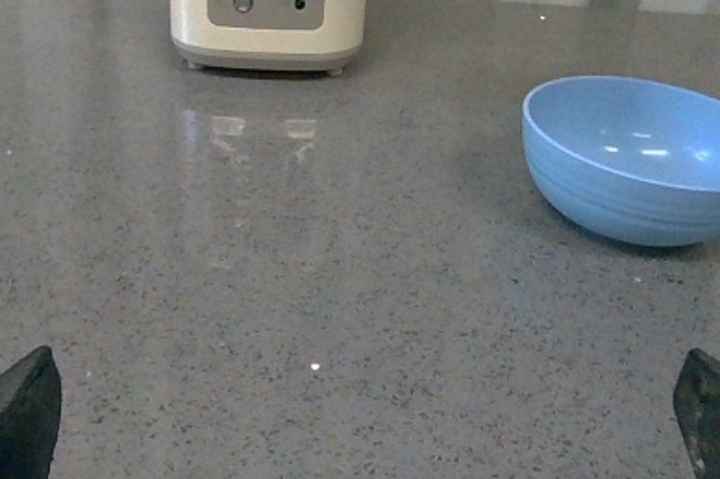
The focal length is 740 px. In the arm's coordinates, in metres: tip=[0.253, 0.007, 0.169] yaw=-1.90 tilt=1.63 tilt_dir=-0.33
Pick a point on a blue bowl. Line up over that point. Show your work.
Blue bowl: at (652, 163)
Going straight down, the gripper lands: below the picture
Gap right in the picture: about 0.210 m
Gap up in the picture: about 0.320 m
Picture right, in the arm's axes = (cos(yaw), sin(yaw)) = (cos(-1.90), sin(-1.90)) = (-0.323, -0.946)
Picture up, in the arm's axes = (-sin(yaw), cos(yaw)) = (0.946, -0.323)
Move = gap right * picture right + gap up * picture up = 0.210 * (-0.323, -0.946) + 0.320 * (0.946, -0.323) = (0.235, -0.302) m
Target = tip + move = (0.253, 0.007) + (0.235, -0.302) = (0.488, -0.295) m
Length of the move = sqrt(0.235^2 + (-0.302)^2) = 0.383 m
Lined up before moving (within 0.02 m)? 0.383 >= 0.02, so no
